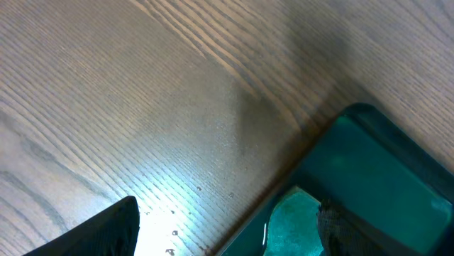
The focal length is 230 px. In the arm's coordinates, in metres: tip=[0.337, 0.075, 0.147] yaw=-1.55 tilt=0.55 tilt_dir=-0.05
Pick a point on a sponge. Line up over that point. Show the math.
Sponge: pixel (294, 227)
Where the gripper would land: (221, 173)
Error right in the picture ≈ 0.071 m
Error up in the picture ≈ -0.049 m
Picture right, in the arm's axes = (cos(yaw), sin(yaw)) = (cos(-1.55), sin(-1.55)) = (0.021, -1.000)
Picture up, in the arm's axes = (-sin(yaw), cos(yaw)) = (1.000, 0.021)
Move = error right * picture right + error up * picture up = 0.071 * (0.021, -1.000) + (-0.049) * (1.000, 0.021) = (-0.048, -0.072) m
Goal = tip + move = (0.337, 0.075) + (-0.048, -0.072) = (0.289, 0.003) m
Length of the move = sqrt((-0.048)^2 + (-0.072)^2) = 0.087 m
Already lined up (within 0.02 m)? 0.087 >= 0.02, so no
